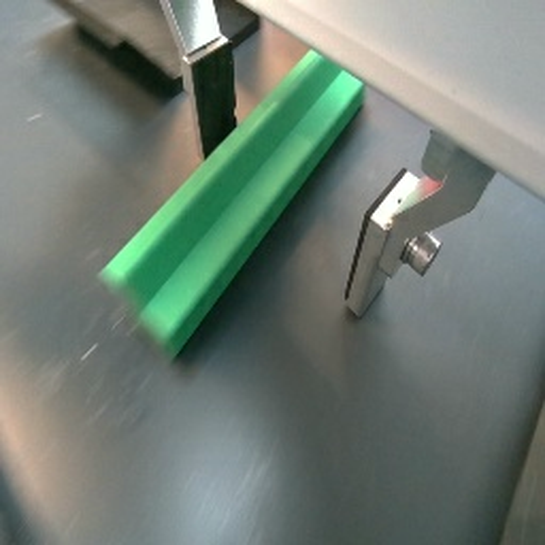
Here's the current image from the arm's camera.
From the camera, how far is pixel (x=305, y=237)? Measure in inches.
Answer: 5.8
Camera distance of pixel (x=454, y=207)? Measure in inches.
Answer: 3.4
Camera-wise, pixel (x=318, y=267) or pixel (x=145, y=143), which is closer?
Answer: pixel (x=318, y=267)
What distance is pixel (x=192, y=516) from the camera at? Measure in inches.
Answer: 4.0
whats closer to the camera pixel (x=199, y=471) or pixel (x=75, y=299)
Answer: pixel (x=199, y=471)
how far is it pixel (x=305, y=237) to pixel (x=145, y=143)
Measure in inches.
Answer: 3.9
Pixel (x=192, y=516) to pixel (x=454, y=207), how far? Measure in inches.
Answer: 4.0
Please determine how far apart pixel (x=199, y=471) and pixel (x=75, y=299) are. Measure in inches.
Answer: 3.0
